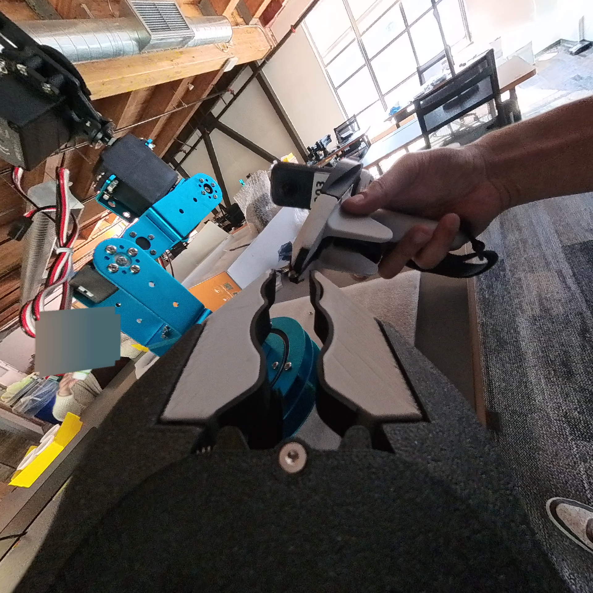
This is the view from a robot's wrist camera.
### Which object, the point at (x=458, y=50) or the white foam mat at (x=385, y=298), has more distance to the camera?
It's the point at (x=458, y=50).

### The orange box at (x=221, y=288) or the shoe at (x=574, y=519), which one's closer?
The orange box sits closer.

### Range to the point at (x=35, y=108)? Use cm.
It's about 11.7 centimeters away.

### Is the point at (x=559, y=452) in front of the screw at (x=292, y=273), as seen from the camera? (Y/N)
N

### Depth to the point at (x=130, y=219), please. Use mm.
The depth is 171 millimeters.

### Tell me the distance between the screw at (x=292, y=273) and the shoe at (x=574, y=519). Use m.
It's about 1.215 meters.

